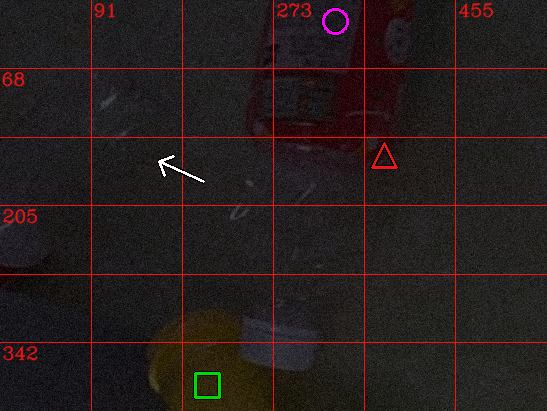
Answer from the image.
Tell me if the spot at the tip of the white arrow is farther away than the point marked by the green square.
yes
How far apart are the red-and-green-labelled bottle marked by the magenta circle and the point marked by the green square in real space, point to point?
14.7 centimeters
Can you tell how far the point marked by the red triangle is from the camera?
28.7 centimeters
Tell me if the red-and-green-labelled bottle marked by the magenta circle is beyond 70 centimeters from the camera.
no
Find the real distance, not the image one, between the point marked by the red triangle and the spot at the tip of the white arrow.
14.6 centimeters
